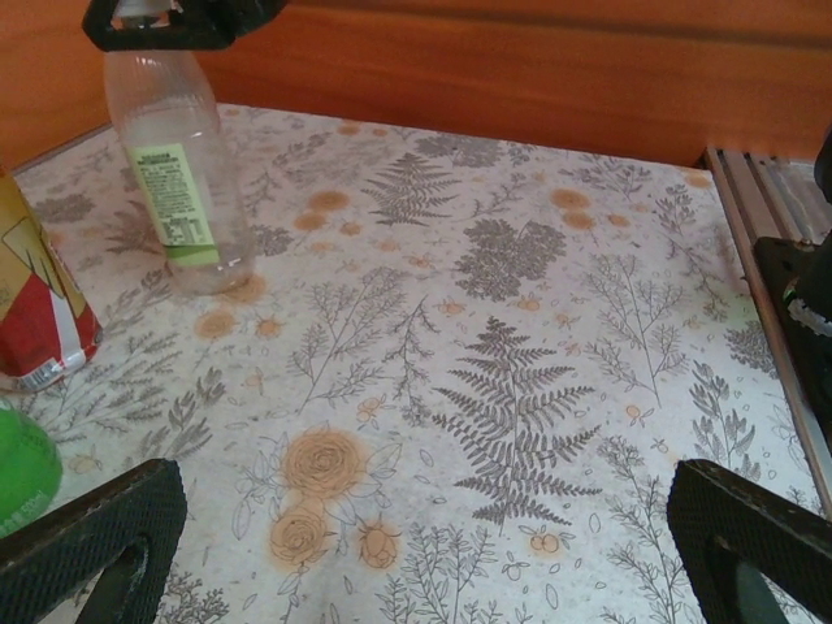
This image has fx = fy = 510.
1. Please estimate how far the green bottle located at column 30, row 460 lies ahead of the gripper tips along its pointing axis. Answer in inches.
Approximately 4.2 in
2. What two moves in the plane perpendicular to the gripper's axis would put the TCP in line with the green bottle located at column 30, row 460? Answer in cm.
18.4 cm to the left and 9.6 cm down
